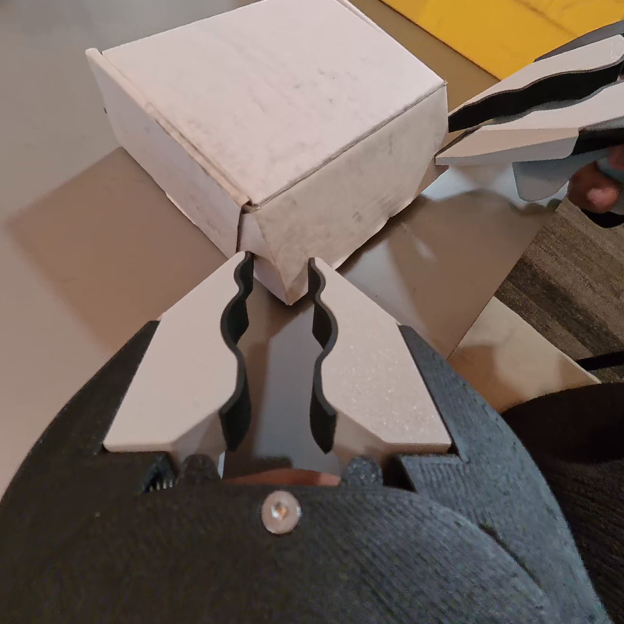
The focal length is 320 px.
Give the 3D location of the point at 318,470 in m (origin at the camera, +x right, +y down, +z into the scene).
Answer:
(0.002, 0.070, 0.148)

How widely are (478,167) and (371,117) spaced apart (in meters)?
0.141

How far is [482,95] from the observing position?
0.195m

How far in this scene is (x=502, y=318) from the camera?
0.322 m

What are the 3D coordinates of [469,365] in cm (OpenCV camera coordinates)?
(12.8, 4.3, 28.1)

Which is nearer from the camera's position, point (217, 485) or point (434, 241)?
point (217, 485)

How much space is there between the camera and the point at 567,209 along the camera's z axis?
4.783 feet

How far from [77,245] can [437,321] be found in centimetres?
19.8

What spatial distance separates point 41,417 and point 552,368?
374 millimetres

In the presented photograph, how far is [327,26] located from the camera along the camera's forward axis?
0.558 ft

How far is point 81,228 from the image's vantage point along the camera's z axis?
6.06 inches

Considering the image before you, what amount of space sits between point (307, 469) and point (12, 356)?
0.446ft

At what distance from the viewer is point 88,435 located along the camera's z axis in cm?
6.3

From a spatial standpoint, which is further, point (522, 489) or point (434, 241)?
point (434, 241)

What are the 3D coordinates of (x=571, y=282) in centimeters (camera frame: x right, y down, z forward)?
(97.5, -11.9, 130.6)

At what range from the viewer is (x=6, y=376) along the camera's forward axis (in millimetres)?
125

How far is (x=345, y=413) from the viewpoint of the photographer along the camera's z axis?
0.072 meters

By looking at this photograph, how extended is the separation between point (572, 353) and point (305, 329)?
1342 millimetres

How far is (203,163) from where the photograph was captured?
12.4 centimetres
